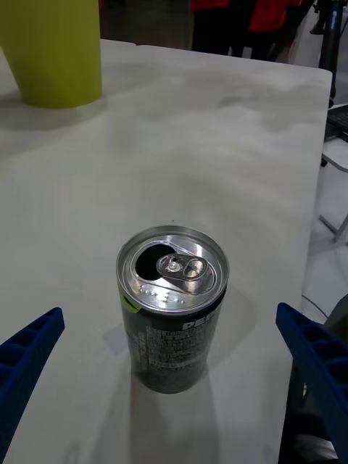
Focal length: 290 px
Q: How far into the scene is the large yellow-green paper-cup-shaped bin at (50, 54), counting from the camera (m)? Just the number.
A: 0.463
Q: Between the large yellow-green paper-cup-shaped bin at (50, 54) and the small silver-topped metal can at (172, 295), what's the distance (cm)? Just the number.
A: 50.9
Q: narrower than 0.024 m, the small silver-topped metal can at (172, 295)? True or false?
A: False
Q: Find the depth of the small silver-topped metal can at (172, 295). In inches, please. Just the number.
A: 4.9
